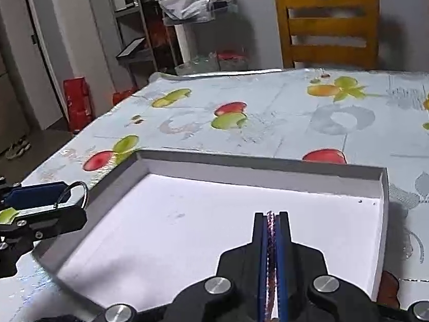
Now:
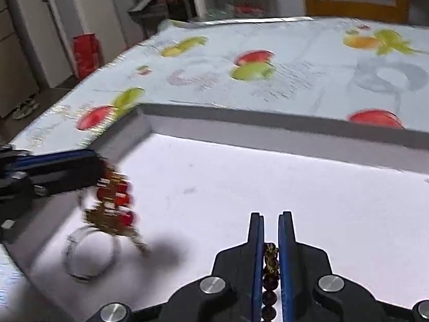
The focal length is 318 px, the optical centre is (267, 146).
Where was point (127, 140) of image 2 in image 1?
[130, 180]
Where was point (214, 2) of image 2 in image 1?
[197, 49]
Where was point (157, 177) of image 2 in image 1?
[155, 207]
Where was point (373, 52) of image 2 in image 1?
[331, 99]
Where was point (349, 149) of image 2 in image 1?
[298, 181]
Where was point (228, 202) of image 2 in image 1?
[209, 223]
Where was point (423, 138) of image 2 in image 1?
[352, 169]
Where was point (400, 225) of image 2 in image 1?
[335, 234]
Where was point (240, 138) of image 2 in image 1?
[218, 175]
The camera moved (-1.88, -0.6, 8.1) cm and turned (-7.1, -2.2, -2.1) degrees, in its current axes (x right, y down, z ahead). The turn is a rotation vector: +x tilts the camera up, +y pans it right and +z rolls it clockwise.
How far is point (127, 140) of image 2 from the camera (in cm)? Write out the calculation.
In image 1: (130, 180)
Lens distortion: too large to triangulate
Depth by eye ≈ 29.2 cm
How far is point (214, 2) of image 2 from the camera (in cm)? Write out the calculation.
In image 1: (197, 49)
Lens distortion: too large to triangulate
Depth by eye ≈ 141.0 cm
